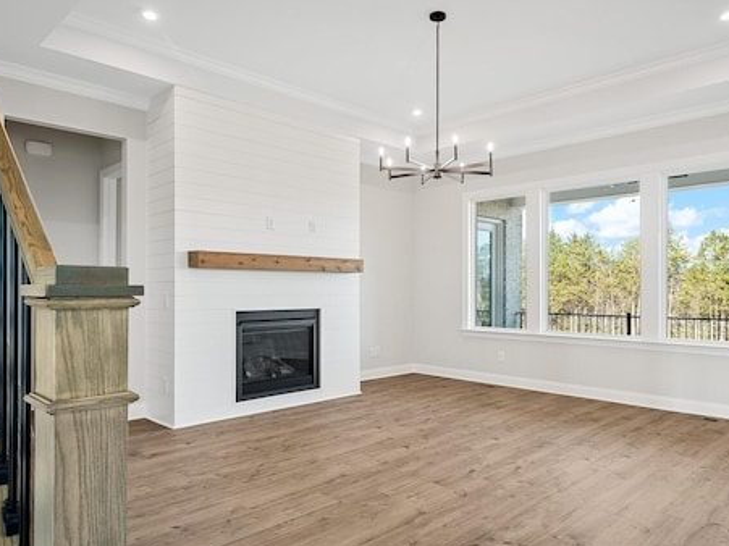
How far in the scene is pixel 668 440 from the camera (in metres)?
4.14

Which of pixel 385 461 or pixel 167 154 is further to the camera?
pixel 167 154

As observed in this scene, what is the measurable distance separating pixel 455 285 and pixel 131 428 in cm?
412

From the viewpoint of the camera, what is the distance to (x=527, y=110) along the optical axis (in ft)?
18.4

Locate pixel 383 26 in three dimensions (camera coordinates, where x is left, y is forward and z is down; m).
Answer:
(-0.15, 4.09, -1.80)

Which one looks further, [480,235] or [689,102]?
[480,235]

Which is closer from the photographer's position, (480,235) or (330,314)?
(330,314)

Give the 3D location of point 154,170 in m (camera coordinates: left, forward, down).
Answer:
(1.86, 5.02, -0.91)

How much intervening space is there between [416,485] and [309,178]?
11.2ft

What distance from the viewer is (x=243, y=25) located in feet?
13.6

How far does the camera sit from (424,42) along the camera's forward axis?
170 inches

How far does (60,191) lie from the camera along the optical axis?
5.64 metres

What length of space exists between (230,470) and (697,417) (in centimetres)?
410

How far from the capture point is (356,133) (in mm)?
6035

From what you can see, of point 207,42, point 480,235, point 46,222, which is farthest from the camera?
point 480,235

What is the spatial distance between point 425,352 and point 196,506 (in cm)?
475

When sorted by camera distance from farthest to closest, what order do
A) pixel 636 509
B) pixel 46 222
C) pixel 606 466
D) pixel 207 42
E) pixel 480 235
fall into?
pixel 480 235
pixel 46 222
pixel 207 42
pixel 606 466
pixel 636 509

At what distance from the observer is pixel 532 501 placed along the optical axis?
9.75ft

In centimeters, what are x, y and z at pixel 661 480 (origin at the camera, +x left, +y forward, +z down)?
(-185, 328, 129)

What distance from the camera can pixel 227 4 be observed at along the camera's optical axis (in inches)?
151

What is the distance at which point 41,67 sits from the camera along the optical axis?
14.4 feet

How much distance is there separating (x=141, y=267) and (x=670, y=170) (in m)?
5.06

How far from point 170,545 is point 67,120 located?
365cm
